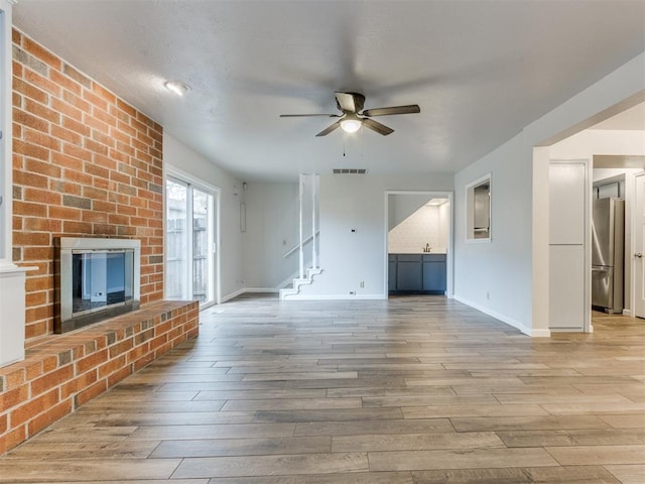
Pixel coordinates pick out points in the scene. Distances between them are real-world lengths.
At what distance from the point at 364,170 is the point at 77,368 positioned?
5.15 meters

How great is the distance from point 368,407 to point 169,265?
3324 mm

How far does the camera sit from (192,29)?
2.05m

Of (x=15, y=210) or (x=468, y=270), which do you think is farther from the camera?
(x=468, y=270)

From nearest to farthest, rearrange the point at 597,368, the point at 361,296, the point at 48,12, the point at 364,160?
the point at 48,12 < the point at 597,368 < the point at 364,160 < the point at 361,296

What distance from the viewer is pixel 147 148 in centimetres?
354

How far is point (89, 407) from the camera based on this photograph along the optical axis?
83.3 inches

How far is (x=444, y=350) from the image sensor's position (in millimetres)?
3281

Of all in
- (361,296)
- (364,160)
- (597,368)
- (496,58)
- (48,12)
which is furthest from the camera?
(361,296)

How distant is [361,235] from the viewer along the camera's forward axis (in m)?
6.50

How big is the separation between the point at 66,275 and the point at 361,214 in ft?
16.3

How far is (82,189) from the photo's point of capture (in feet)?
8.66

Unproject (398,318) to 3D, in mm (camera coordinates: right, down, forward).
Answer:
(1127, 1127, 4773)

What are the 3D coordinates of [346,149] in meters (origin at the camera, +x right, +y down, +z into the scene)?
(0.35, -1.37, 4.78)

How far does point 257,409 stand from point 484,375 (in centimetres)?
183

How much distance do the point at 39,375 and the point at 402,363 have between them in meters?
2.58

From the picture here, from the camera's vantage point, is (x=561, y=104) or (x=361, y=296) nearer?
(x=561, y=104)

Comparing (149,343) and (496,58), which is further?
(149,343)

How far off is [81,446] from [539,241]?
4464 mm

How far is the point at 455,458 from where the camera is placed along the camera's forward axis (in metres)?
1.63

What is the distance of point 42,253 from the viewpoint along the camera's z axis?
2.25 m

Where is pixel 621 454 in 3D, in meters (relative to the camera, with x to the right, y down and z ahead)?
(1.54, 1.10, 1.66)

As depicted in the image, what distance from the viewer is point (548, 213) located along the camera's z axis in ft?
12.6
